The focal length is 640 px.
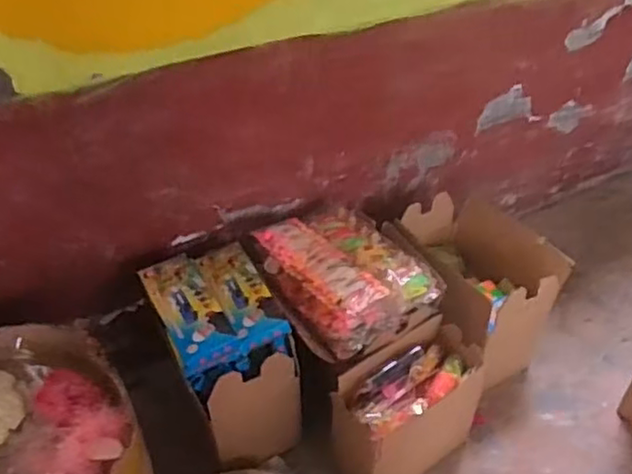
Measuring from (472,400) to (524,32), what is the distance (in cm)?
60.6

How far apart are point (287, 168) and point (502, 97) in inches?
16.66

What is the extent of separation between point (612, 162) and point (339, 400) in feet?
3.153

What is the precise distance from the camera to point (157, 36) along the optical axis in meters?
0.747

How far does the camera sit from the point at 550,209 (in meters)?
1.400

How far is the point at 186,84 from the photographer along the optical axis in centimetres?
80.0

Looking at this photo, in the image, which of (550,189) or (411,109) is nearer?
(411,109)

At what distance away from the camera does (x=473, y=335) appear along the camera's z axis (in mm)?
888

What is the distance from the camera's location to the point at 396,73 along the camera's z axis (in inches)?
38.32

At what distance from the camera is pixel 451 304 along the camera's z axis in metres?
0.904

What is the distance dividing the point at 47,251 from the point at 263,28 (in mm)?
389

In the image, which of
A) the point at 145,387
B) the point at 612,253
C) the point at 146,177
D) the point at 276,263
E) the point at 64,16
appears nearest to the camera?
the point at 64,16

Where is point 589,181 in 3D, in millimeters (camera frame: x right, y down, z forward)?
(613, -125, 1426)

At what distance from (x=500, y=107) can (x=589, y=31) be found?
222 mm

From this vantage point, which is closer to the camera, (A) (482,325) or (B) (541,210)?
(A) (482,325)

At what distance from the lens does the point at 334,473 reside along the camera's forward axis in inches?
34.88

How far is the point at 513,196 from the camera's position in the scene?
133.4cm

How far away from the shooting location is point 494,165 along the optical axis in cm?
123.7

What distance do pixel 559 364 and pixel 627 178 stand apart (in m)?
0.602

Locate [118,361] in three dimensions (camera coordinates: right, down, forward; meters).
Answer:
(-0.299, 0.189, 0.980)

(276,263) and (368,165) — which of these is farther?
(368,165)

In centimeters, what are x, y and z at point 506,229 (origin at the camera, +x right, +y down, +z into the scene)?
(30.4, -1.2, 101.6)

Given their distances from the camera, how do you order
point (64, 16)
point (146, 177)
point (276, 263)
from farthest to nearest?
point (276, 263) → point (146, 177) → point (64, 16)
